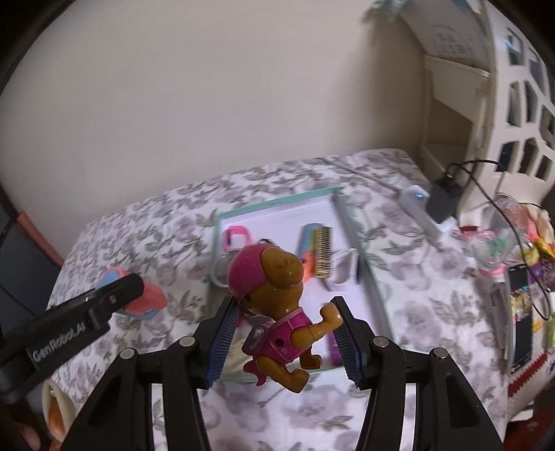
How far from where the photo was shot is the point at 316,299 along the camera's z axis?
286 millimetres

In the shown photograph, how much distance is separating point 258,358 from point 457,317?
0.955ft

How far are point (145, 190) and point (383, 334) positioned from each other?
2.502ft

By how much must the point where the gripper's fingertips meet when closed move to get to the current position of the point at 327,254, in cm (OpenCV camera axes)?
(6.2, -2.3, 15.5)

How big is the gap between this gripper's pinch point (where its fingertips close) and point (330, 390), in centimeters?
16.9

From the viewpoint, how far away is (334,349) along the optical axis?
23.2 centimetres

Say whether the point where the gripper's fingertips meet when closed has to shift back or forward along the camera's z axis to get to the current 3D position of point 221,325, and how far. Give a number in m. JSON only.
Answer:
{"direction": "back", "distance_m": 0.043}

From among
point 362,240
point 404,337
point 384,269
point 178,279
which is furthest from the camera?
point 178,279

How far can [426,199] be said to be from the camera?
315mm

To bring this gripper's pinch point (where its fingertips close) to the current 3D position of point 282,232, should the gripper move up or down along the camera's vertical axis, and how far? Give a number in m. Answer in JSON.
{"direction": "up", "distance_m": 0.058}

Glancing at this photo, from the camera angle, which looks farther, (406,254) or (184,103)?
(184,103)

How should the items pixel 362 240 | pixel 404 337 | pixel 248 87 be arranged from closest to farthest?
pixel 404 337 < pixel 362 240 < pixel 248 87

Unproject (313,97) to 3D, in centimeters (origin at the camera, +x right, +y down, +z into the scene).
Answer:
(7.5, -35.0, 41.6)

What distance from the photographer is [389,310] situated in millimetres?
252

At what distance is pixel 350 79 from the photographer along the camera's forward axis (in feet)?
1.217

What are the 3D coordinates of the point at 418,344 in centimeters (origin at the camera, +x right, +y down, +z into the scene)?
(17.6, 12.8, 21.2)

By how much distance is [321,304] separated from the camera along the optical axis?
27.9cm

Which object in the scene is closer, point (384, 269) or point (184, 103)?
point (384, 269)

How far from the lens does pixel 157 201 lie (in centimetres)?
57.1

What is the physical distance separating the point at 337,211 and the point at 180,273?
1.035 feet

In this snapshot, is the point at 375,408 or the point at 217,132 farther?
the point at 217,132

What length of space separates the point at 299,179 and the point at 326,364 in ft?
1.248

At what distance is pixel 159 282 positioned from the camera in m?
0.369

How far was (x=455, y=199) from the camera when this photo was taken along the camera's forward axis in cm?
23.9

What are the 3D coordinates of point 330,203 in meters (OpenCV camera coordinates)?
(0.092, -0.078, 0.395)

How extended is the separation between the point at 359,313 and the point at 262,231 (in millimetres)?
220

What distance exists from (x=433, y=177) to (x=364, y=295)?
1.371 feet
